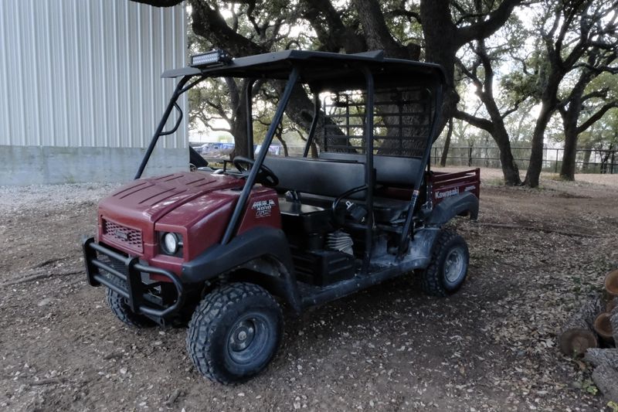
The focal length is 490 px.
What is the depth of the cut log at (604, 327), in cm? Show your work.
Edges: (606, 312), (609, 343)
Physical span: about 21.2 cm
Span in the image = sqrt((609 - 606)^2 + (343 - 312)^2) = 31 px
Depth = focal length * physical span / span in the image = 490 * 21.2 / 31 = 335.1 cm
